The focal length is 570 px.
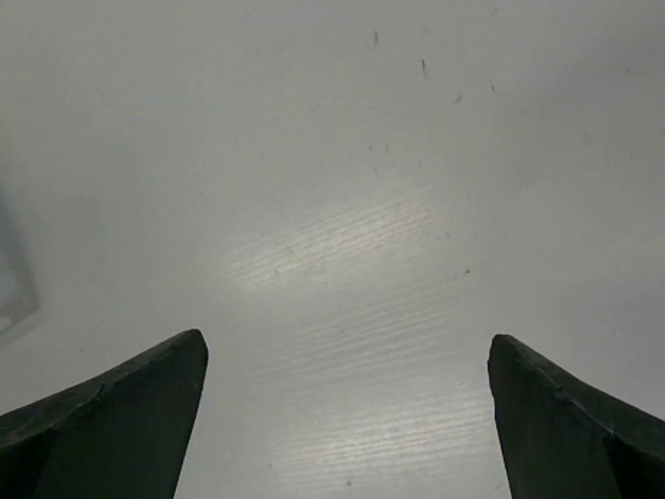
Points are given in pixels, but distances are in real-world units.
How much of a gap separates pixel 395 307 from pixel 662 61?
0.20 meters

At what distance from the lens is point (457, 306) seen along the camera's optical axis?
33.1cm

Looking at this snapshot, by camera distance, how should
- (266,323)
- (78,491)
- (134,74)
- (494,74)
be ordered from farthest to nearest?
(134,74)
(266,323)
(494,74)
(78,491)

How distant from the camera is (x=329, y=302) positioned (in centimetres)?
36.6

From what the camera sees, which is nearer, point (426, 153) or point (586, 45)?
point (586, 45)

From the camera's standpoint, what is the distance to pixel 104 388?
0.338ft

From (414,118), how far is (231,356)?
0.20 m

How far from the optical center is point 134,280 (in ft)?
1.43

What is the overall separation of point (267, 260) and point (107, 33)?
21.3 centimetres

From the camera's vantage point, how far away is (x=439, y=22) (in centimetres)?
32.9

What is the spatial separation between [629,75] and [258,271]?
250 millimetres

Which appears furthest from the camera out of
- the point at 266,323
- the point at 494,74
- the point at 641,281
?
the point at 266,323

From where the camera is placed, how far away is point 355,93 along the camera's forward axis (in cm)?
35.3

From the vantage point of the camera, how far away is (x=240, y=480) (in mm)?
403

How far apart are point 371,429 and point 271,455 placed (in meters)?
0.08

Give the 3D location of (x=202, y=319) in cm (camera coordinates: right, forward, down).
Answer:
(-9.3, 40.9, 5.0)

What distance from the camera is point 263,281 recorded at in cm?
38.7

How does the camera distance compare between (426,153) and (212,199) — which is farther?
(212,199)

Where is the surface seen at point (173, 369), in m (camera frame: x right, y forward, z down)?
(-0.035, 0.127, 0.027)

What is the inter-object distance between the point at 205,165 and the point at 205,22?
9.6cm

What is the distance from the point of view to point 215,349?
1.332 ft

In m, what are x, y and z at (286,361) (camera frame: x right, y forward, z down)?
(-0.031, 0.382, 0.076)

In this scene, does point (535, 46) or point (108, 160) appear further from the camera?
point (108, 160)
